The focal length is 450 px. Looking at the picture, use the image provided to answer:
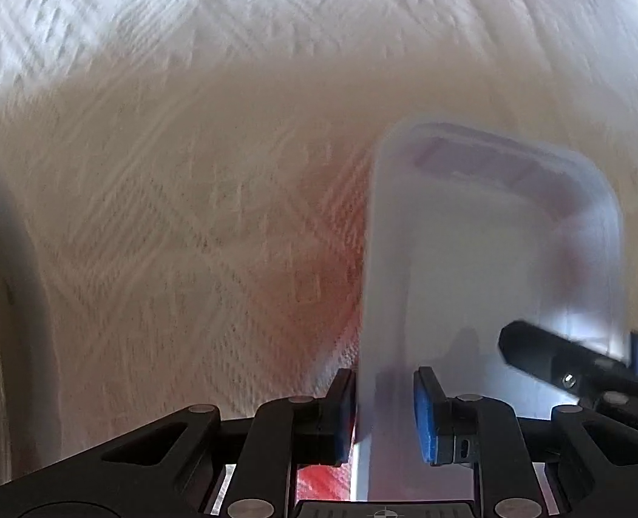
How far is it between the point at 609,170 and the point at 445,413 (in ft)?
0.677

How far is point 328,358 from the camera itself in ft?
0.532

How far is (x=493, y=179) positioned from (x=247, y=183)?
0.321ft

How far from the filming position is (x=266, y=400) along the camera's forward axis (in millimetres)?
154

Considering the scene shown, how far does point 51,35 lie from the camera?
6.71 inches

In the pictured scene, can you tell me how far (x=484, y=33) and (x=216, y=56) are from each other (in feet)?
0.493

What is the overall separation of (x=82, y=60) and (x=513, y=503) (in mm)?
218

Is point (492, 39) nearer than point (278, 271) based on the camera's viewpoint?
No

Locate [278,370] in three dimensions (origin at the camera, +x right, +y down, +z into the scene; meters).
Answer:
(-0.015, 0.039, 0.158)

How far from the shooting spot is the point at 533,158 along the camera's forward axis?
159mm

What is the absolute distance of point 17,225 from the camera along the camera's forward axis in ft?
0.491

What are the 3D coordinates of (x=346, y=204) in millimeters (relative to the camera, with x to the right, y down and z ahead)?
(11, -22, 180)

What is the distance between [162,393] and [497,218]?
0.146 m

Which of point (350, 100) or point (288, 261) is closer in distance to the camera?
point (288, 261)

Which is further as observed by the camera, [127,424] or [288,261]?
[288,261]

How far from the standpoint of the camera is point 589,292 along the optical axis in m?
0.164

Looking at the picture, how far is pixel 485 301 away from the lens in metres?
0.169

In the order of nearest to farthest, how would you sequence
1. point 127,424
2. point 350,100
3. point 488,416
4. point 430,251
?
point 488,416 → point 127,424 → point 430,251 → point 350,100

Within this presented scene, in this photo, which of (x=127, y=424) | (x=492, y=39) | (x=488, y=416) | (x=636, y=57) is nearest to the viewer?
(x=488, y=416)

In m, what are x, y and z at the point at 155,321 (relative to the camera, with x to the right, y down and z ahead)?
(-0.059, 0.022, 0.153)

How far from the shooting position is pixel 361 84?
19.7 centimetres

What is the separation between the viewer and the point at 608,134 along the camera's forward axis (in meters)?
0.231

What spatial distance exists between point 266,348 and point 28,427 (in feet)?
0.318
